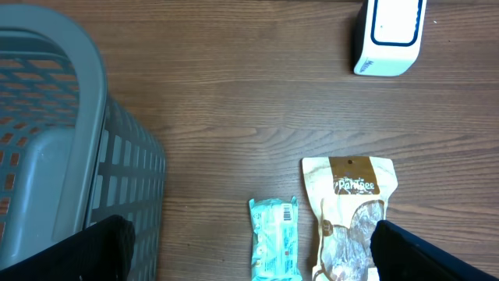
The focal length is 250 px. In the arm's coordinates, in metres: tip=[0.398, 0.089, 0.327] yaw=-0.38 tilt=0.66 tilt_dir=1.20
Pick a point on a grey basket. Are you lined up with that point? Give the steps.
Grey basket: at (82, 157)
Where the gripper would land if lowered straight down: (251, 202)
Error right in the picture ~ -0.101 m
Error up in the picture ~ 0.034 m
Picture right, in the arm's axes = (cos(yaw), sin(yaw)) = (cos(-0.38), sin(-0.38)) = (0.929, -0.371)
Picture up, in the arm's axes = (-sin(yaw), cos(yaw)) = (0.371, 0.929)
Move = error right * picture right + error up * picture up = -0.101 * (0.929, -0.371) + 0.034 * (0.371, 0.929) = (-0.081, 0.069) m
New position = tip + move = (0.398, 0.089) + (-0.081, 0.069) = (0.317, 0.158) m
Distance to move = sqrt((-0.081)**2 + 0.069**2) = 0.106 m
Lined up (within 0.02 m)? 0.106 >= 0.02, so no
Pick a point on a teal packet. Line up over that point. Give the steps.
Teal packet: at (274, 211)
Where the gripper would land if lowered straight down: (251, 202)
Error right in the picture ~ 0.038 m
Error up in the picture ~ -0.014 m
Picture right, in the arm's axes = (cos(yaw), sin(yaw)) = (cos(-0.38), sin(-0.38)) = (0.929, -0.371)
Picture up, in the arm's axes = (-sin(yaw), cos(yaw)) = (0.371, 0.929)
Move = error right * picture right + error up * picture up = 0.038 * (0.929, -0.371) + (-0.014) * (0.371, 0.929) = (0.030, -0.027) m
New position = tip + move = (0.398, 0.089) + (0.030, -0.027) = (0.428, 0.062) m
Distance to move = sqrt(0.030**2 + (-0.027)**2) = 0.040 m
Lined up already (within 0.02 m)? 0.040 >= 0.02, so no
